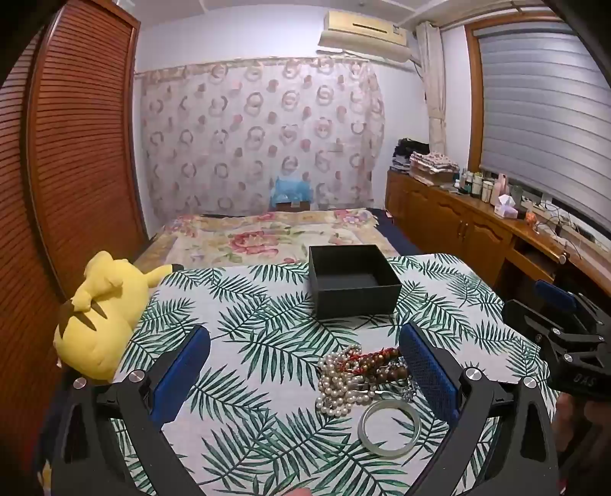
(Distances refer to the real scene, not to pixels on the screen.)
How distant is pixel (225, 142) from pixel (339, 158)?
106 cm
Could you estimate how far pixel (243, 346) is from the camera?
30 cm
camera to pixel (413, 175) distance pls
182 cm
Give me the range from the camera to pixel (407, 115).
192 cm
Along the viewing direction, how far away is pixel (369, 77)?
168 cm
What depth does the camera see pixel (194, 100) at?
156 cm
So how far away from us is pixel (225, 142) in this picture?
182 cm
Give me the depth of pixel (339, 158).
206 cm
